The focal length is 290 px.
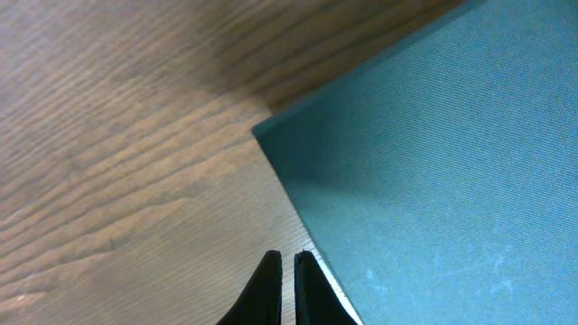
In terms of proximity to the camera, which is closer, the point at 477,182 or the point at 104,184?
the point at 477,182

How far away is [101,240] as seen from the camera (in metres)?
0.239

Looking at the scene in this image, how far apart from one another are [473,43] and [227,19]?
15.5 cm

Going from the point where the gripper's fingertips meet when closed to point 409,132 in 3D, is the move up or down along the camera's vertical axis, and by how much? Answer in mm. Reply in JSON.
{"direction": "up", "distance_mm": 47}

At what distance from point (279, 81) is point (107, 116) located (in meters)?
0.135

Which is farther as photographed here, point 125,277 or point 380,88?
point 125,277

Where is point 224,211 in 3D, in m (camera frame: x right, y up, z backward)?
(-0.051, -0.037, -0.225)

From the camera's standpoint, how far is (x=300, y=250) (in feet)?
0.735

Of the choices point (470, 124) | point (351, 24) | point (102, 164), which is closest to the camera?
point (470, 124)

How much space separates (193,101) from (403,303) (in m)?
0.183

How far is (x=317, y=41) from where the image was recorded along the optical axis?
0.652 ft

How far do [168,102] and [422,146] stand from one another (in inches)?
6.94

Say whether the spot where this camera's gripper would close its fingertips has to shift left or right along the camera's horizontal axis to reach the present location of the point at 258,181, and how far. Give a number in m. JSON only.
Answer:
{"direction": "left", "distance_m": 0.023}

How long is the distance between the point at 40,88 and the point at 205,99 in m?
0.132

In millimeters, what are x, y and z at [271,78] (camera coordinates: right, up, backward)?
(-14, 59, -206)

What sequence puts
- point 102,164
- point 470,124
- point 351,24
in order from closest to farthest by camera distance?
1. point 470,124
2. point 351,24
3. point 102,164

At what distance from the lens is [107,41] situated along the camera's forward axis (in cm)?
21.2

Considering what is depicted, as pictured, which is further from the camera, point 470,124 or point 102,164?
point 102,164

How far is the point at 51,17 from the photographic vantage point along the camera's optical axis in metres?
0.213

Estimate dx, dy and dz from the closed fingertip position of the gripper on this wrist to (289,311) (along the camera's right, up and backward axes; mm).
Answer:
(0, -85, -139)

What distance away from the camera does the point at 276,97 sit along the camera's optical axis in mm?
207

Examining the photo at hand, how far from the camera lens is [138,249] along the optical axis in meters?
0.237

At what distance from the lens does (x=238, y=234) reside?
0.742ft

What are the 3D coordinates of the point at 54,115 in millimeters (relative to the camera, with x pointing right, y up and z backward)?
(-184, 37, -225)

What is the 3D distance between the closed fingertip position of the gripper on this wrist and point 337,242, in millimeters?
44

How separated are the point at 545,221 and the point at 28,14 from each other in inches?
13.50

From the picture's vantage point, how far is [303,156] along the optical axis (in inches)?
5.04
